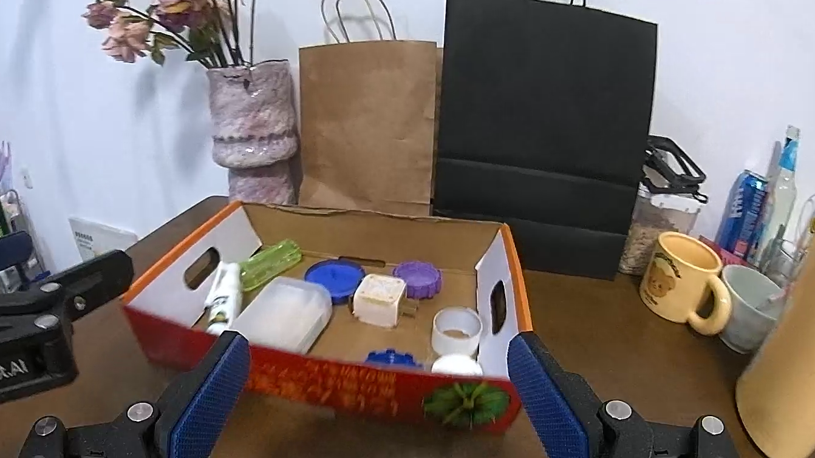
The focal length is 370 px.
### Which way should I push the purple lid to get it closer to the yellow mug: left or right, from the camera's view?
Right.

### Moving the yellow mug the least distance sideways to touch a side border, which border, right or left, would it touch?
Right.

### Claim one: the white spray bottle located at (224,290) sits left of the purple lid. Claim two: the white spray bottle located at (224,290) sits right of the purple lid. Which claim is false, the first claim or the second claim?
The second claim.

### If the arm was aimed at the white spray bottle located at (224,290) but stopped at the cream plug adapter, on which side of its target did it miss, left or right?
Right.

